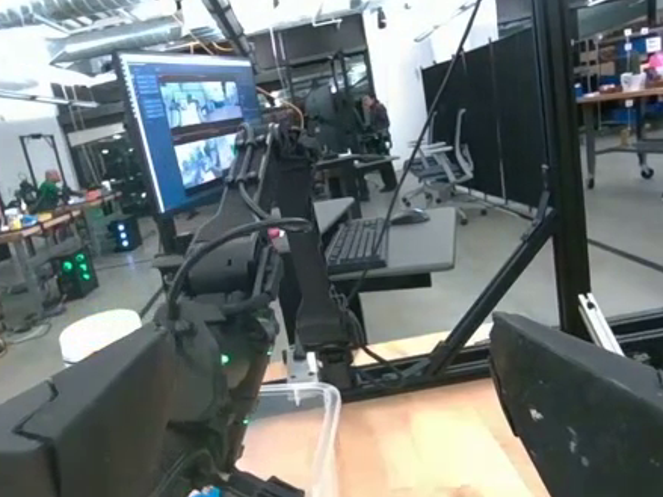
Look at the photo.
(1) please estimate depth for the surface at (657, 163)
Solution: Approximately 5.25m.
(2) Give the depth of the surface at (21, 343) relative to the camera.
Solution: 3.54m, roughly.
(3) Pick the farther one: the surface at (595, 463) or the surface at (369, 44).
Solution: It would be the surface at (369, 44).
(4) Tell me the distance from the viewpoint to the surface at (121, 30).
Solution: Maybe 4.88m.
(5) What's the depth to the surface at (526, 475)?
Solution: It's about 0.55m away.
(6) What is the depth value of the surface at (44, 316)?
Solution: The surface at (44, 316) sits about 3.91m away.
(7) I'd like to know the distance between the surface at (595, 463) and the surface at (121, 30).
Solution: roughly 5.78m
